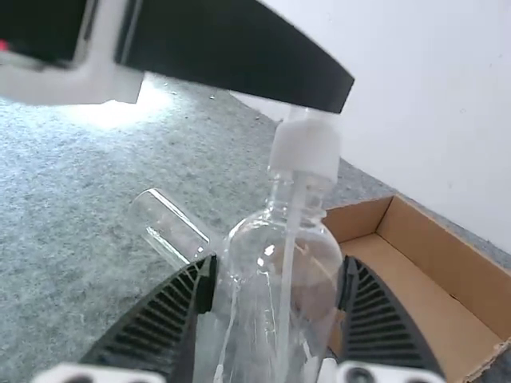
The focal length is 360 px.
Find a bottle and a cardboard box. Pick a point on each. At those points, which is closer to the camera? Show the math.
Bottle: at (275, 294), depth ~ 12.1 cm
Cardboard box: at (453, 290), depth ~ 33.7 cm
Comparison: 12.1 < 33.7
Answer: bottle
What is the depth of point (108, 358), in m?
0.08
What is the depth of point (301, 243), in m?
0.12
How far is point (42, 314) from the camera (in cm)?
23.5
